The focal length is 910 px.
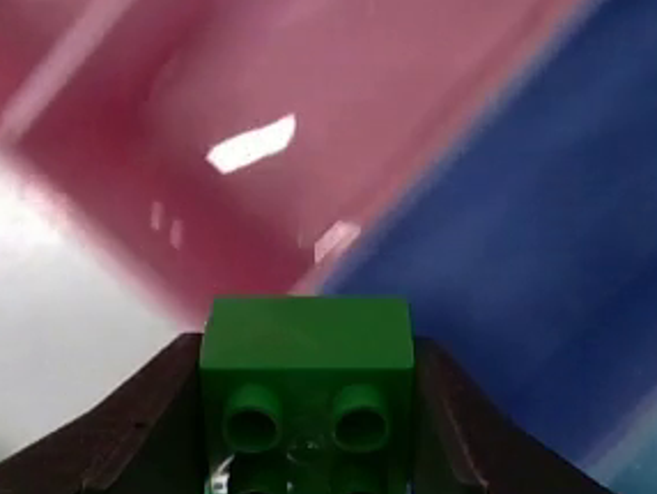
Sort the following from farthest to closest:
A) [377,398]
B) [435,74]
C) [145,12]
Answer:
[435,74] > [145,12] > [377,398]

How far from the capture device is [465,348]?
0.273 m

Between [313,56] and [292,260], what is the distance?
6.0cm

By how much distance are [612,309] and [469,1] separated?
97 mm

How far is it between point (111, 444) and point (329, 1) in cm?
18.7

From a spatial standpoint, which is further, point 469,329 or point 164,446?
point 469,329

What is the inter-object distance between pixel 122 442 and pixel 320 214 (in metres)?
0.175

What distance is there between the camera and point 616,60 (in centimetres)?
25.7

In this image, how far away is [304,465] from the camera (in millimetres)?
134

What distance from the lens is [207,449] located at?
13.5cm

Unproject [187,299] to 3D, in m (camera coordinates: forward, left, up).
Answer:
(0.200, 0.031, -0.012)

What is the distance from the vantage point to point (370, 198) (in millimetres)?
267

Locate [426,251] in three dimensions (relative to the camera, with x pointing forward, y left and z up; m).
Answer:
(0.269, -0.029, -0.001)

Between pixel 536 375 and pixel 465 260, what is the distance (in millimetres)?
40

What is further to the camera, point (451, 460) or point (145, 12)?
point (145, 12)

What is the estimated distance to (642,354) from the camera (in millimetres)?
219

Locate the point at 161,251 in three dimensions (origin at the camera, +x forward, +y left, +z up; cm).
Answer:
(20.9, 3.8, -0.1)

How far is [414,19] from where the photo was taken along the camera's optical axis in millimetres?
258

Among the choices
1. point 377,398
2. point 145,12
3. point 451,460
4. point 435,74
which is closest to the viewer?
point 451,460

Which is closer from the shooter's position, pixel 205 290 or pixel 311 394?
pixel 311 394

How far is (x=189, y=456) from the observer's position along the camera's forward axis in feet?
0.407

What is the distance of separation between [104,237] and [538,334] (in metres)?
0.138

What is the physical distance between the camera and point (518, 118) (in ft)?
0.856
